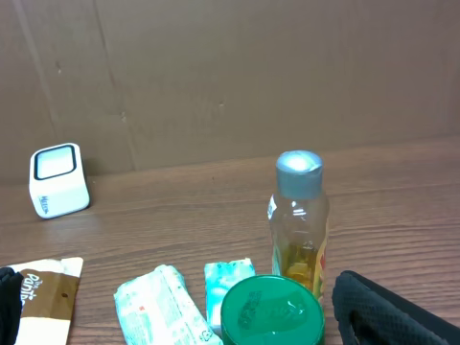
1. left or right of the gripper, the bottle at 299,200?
Right.
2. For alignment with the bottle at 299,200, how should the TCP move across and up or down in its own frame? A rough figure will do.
Right: 78 millimetres, down: 36 millimetres.
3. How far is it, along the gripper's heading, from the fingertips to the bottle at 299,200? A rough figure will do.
Around 114 millimetres.
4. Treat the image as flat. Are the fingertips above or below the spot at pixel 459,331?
Above.
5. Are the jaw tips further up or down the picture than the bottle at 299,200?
Down.
